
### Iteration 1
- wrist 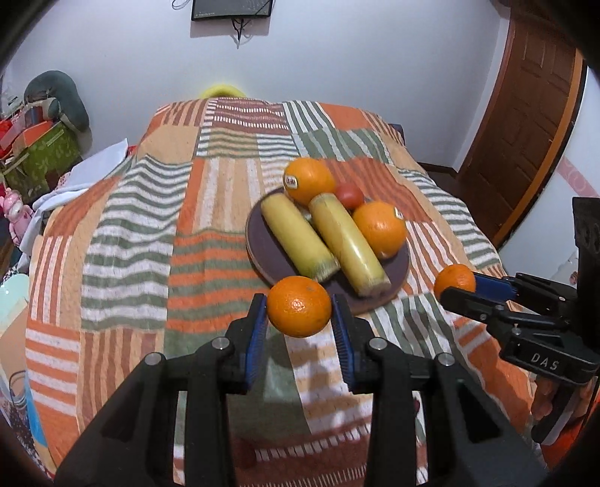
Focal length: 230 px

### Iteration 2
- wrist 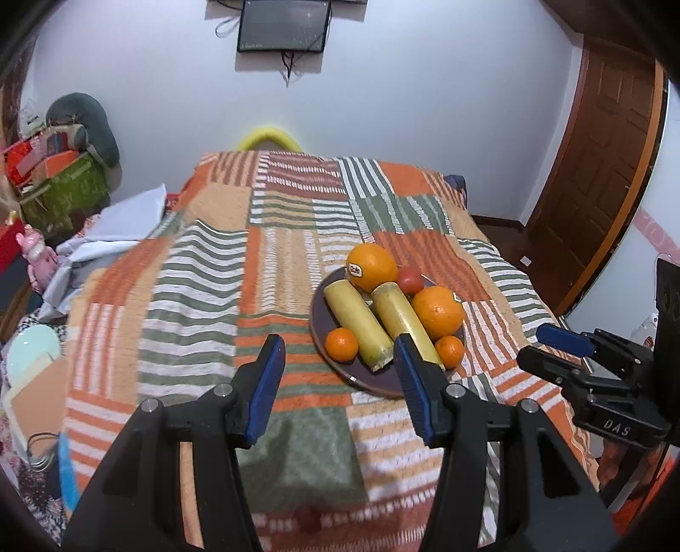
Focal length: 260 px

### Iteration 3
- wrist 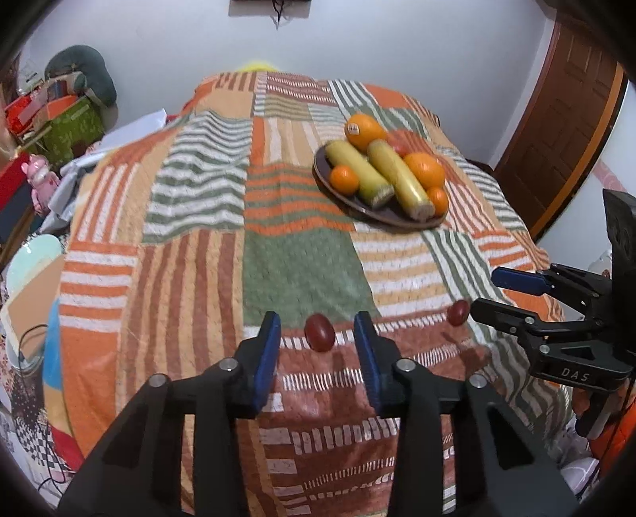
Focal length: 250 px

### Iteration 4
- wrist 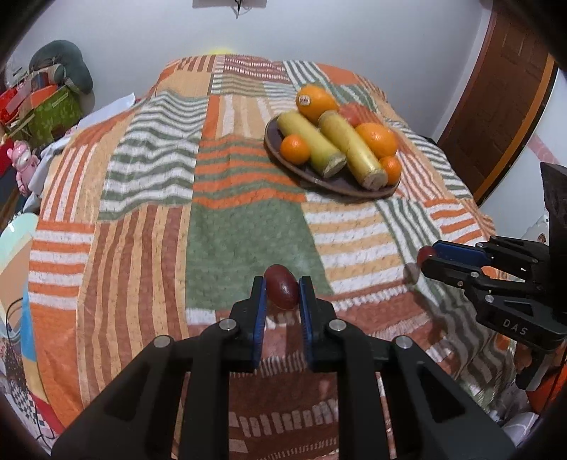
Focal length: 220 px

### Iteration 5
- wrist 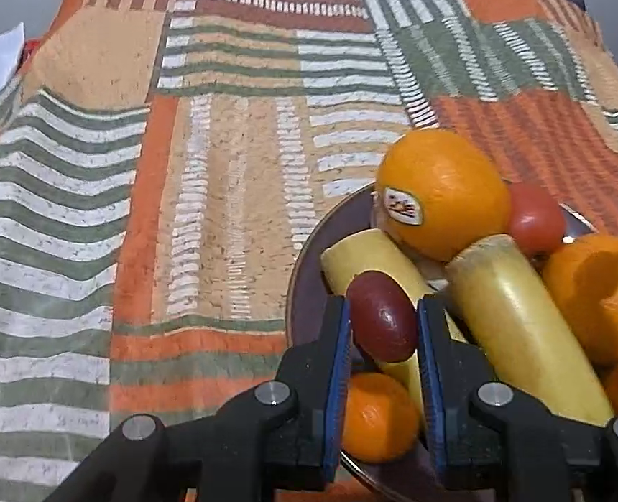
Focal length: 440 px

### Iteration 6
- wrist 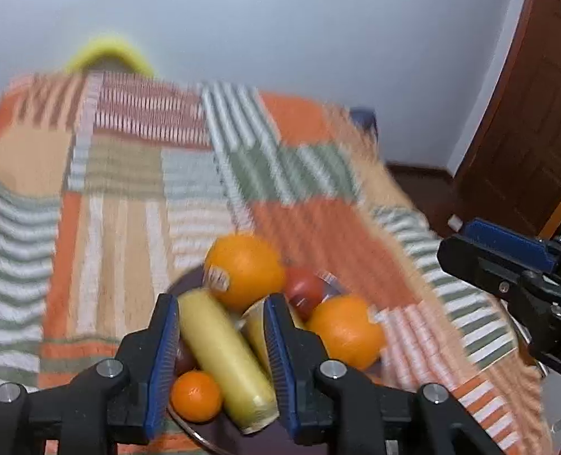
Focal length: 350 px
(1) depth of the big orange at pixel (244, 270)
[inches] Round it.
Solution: Roughly 9 inches from the viewpoint.
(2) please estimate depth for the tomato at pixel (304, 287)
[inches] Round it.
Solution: 11 inches from the camera.
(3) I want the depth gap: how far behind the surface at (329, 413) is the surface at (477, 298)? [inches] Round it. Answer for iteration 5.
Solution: Just about 3 inches.
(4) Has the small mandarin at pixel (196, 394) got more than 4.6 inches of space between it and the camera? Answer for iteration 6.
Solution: yep
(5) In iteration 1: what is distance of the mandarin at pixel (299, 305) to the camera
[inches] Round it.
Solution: I'd estimate 4 inches.
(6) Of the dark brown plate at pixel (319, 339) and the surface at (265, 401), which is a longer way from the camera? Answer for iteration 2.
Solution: The dark brown plate at pixel (319, 339) is more distant.
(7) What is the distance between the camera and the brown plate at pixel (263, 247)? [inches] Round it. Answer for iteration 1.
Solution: About 9 inches from the camera.
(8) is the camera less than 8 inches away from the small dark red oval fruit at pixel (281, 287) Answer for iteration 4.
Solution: yep
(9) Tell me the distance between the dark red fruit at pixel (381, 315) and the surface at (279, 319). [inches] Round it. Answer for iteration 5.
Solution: They're about 4 inches apart.
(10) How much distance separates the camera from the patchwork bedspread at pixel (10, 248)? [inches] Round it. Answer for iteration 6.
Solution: Estimated at 10 inches.
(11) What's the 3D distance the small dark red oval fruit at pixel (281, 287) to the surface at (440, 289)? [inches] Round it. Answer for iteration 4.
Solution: It comes to 7 inches.
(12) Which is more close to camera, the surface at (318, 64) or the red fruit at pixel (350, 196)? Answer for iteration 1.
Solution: The red fruit at pixel (350, 196) is nearer the lens.
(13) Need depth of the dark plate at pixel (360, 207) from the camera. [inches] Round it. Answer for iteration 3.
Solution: I'd estimate 10 inches.
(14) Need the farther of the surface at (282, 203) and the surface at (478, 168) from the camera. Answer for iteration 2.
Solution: The surface at (478, 168), by depth.
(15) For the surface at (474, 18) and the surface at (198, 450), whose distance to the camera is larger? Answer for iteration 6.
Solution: The surface at (474, 18) is deeper.
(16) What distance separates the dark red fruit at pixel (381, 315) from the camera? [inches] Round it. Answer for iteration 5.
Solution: Depth: 5 inches.
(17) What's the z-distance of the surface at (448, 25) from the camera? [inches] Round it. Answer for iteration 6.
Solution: Looks like 57 inches.
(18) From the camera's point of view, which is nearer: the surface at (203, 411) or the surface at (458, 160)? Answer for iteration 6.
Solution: That's the surface at (203, 411).
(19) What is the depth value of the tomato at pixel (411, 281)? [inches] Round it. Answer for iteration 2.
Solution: About 12 inches from the camera.
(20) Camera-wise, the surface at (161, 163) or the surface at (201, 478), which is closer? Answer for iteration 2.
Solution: The surface at (201, 478) is nearer.
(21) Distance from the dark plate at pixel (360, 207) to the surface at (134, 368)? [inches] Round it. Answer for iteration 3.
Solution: approx 10 inches
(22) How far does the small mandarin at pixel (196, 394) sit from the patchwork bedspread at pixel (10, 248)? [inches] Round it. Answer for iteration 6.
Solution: Looks like 9 inches.
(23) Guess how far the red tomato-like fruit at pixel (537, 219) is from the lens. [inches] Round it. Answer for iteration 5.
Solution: Its depth is about 8 inches.
